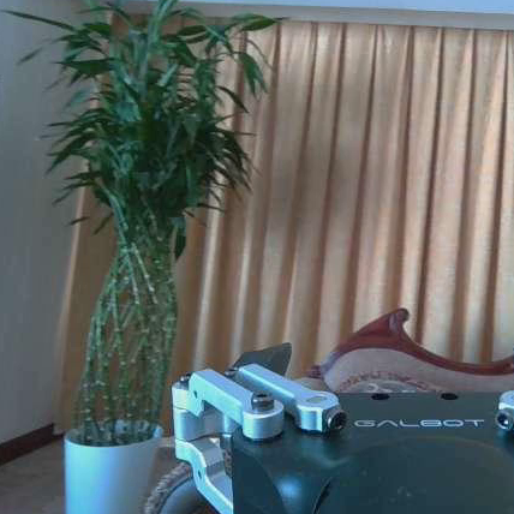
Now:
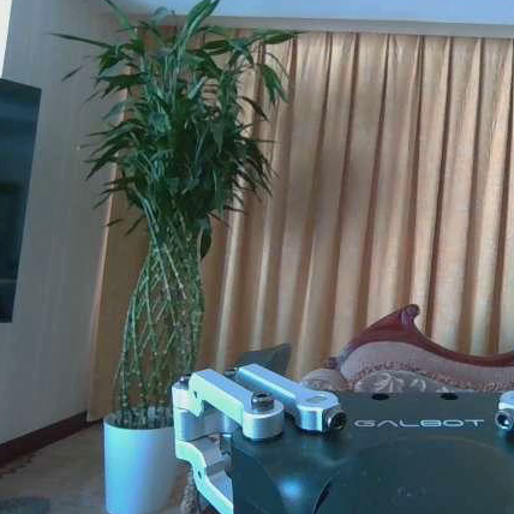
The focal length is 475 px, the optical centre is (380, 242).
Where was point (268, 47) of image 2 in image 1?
[249, 34]
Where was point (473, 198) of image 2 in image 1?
[466, 197]
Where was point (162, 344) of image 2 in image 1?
[130, 352]
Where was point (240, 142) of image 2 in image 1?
[217, 134]
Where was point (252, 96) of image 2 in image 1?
[231, 87]
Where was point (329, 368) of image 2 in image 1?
[313, 377]
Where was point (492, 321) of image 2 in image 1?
[486, 327]
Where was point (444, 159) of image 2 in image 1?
[435, 155]
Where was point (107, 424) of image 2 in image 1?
[68, 441]
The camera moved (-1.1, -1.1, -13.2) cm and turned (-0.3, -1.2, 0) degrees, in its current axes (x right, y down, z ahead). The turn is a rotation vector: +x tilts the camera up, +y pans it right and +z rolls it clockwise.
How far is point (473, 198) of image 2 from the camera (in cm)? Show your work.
Same point in image 1: (466, 197)
Lens distortion: small
Corrected for the turn = (466, 197) rotated by (0.3, 1.2, 0) degrees = (476, 194)
Parallax in y = 194 − 198 = -4 px, too small to triangulate
Depth ≈ 255.7 cm
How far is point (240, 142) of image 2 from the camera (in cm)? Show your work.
Same point in image 1: (217, 134)
Lens distortion: small
Corrected for the turn = (217, 134) rotated by (0.3, 1.2, 0) degrees = (228, 132)
Parallax in x = 228 − 240 = -12 px
Pixels from centre = 228 − 380 = -152 px
Depth = (focal length × move right − pixels from centre × move ahead) / parallax = (475 × (-1.1) − (-152) × (-13.2)) / (-12) = (-522.5 − 2006.4) / (-12) = -2528.9 / (-12) = 210.7 cm
